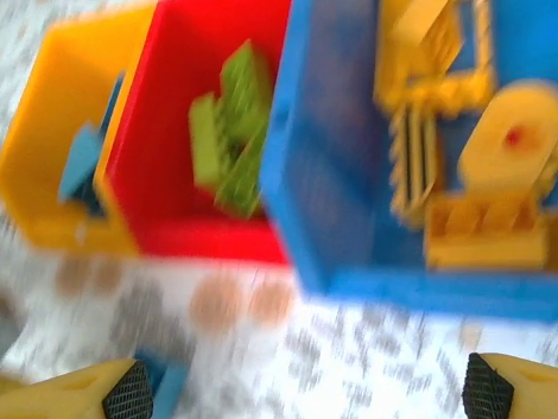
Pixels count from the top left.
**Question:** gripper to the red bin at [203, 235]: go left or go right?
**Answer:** Left.

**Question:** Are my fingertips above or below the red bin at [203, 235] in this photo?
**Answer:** Below.

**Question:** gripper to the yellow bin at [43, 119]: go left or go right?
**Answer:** Left.

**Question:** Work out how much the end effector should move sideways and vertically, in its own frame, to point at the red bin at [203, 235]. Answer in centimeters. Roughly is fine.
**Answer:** Left 6 centimeters, then down 7 centimeters.

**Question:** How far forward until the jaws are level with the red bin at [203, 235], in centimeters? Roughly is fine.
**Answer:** 18 centimeters.

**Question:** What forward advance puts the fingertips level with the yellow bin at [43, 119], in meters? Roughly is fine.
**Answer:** 0.29 meters.

